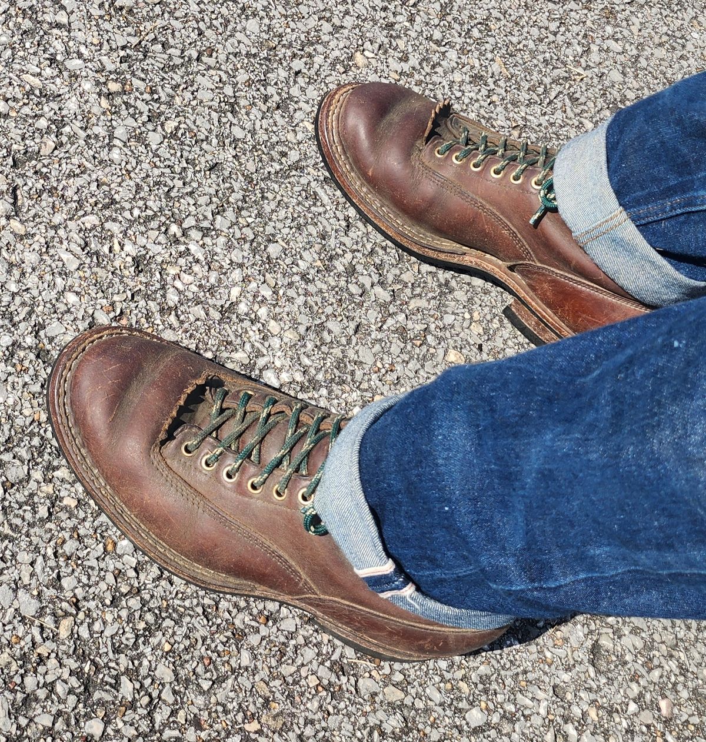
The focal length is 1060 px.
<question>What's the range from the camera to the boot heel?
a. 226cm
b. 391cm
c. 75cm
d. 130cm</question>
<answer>c. 75cm</answer>
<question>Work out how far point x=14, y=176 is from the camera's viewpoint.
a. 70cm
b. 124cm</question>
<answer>a. 70cm</answer>
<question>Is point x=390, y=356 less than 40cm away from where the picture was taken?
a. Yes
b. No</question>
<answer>b. No</answer>
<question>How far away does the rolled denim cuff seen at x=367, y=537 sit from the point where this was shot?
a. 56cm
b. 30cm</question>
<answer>a. 56cm</answer>
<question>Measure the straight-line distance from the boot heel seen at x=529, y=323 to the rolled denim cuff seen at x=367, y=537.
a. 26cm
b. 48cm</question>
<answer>a. 26cm</answer>
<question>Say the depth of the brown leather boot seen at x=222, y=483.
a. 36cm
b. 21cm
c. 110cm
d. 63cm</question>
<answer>d. 63cm</answer>
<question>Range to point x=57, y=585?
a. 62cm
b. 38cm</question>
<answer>a. 62cm</answer>
